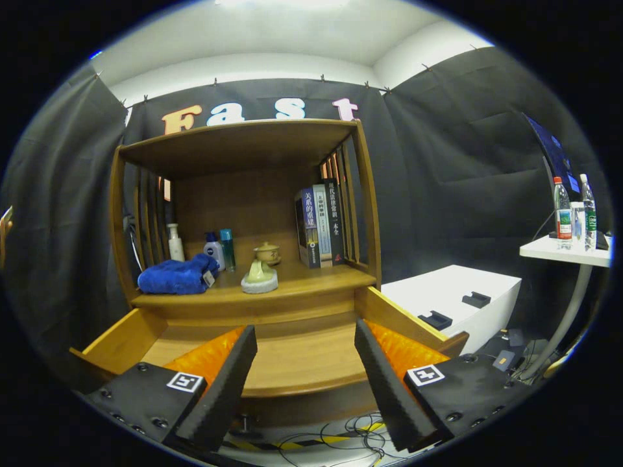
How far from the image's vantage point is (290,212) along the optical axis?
29.62 inches

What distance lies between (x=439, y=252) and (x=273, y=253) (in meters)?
1.037

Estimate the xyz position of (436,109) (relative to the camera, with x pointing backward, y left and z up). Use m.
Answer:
(-0.992, -0.847, 0.971)

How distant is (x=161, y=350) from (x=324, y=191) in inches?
24.61

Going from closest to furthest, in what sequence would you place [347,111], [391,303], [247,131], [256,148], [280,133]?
[391,303], [247,131], [280,133], [256,148], [347,111]

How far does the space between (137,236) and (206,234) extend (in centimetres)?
24.5

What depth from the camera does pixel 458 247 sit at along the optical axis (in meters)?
1.028

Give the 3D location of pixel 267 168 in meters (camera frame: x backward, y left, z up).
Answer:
(-0.724, 0.159, 0.272)

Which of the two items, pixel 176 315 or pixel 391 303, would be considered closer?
pixel 391 303

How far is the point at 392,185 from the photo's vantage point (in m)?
1.250

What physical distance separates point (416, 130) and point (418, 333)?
1485mm

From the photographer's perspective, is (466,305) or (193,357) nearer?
(193,357)

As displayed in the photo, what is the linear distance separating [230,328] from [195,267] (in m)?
0.190

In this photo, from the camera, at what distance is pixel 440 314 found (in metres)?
0.391

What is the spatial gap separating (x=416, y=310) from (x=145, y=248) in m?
0.743

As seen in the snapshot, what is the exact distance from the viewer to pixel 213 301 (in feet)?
1.180

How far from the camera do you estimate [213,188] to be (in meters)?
0.691

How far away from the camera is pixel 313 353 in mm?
336

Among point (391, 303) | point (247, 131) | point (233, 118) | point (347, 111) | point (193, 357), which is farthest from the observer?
point (347, 111)

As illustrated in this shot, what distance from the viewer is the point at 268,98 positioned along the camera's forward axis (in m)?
1.114

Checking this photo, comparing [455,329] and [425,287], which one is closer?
[455,329]

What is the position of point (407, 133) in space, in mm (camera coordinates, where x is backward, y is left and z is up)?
(-1244, -690, 820)

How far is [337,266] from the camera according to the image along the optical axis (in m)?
0.576
